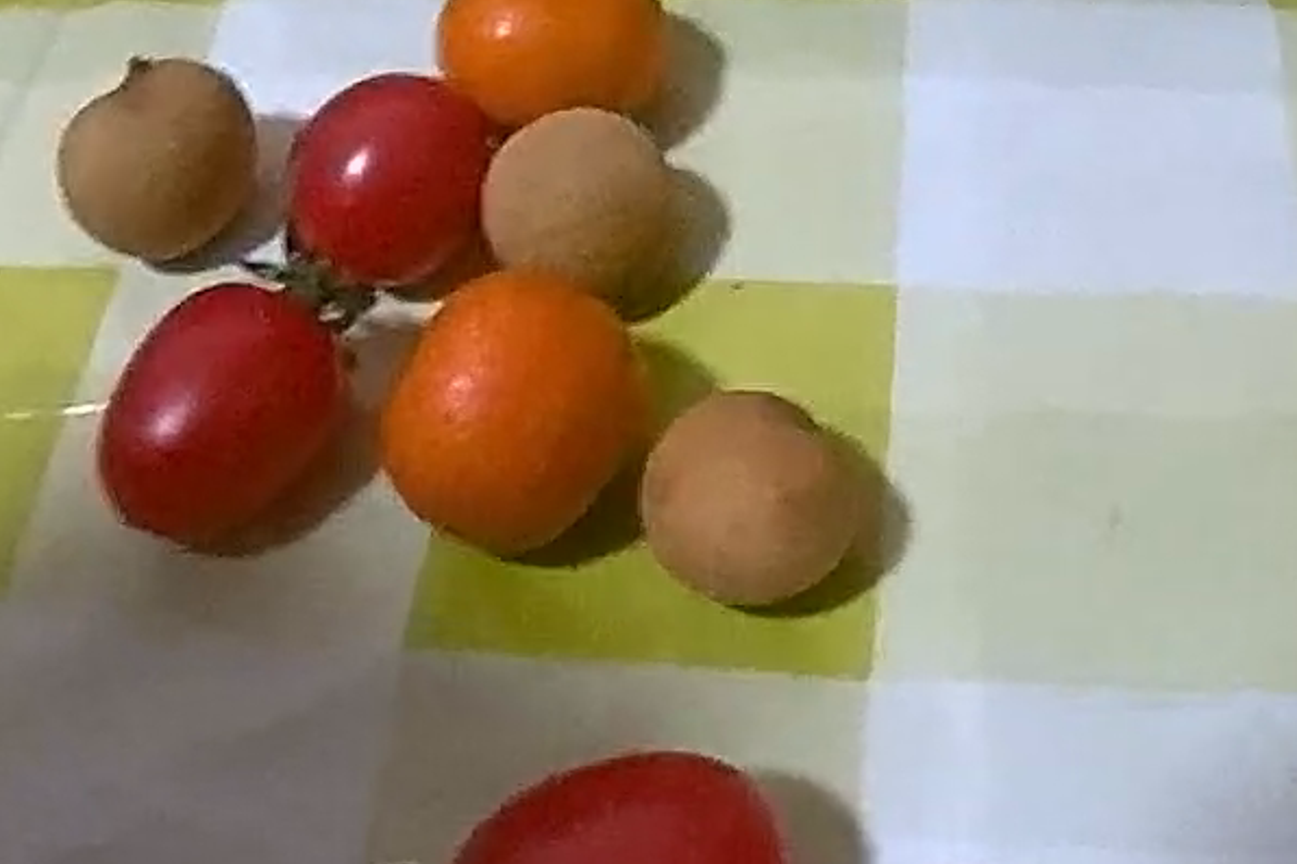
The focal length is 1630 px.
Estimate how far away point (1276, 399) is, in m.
0.198
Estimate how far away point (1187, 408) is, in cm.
20.0
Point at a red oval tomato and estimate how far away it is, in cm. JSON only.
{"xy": [225, 405], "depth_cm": 19.6}
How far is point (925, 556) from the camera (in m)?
0.195
